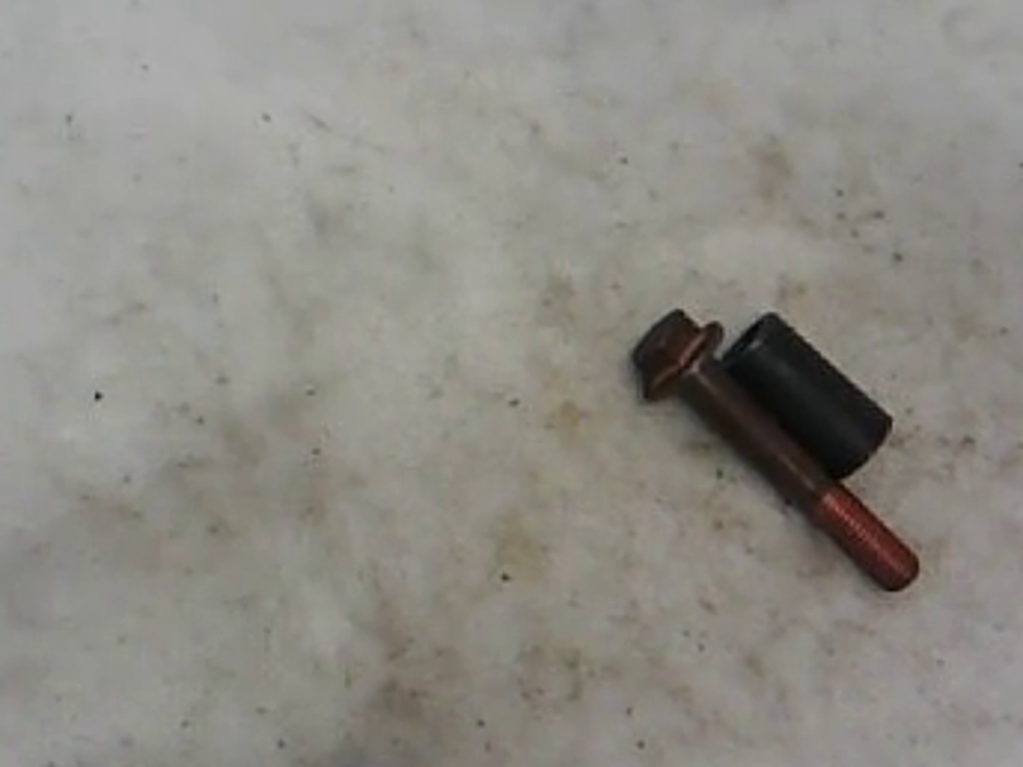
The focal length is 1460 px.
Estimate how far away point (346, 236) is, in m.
0.272
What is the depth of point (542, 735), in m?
0.260
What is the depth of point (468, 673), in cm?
25.8
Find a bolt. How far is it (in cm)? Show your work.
Pixel: (676, 361)
Edges: (646, 333), (895, 532)
Apparent span = √((895 - 646)² + (532 - 333)²) = 319 px
True span ≈ 6.6 cm
Depth = focal length × true span / apparent span = 1460 × 6.6 / 319 = 30.2 cm
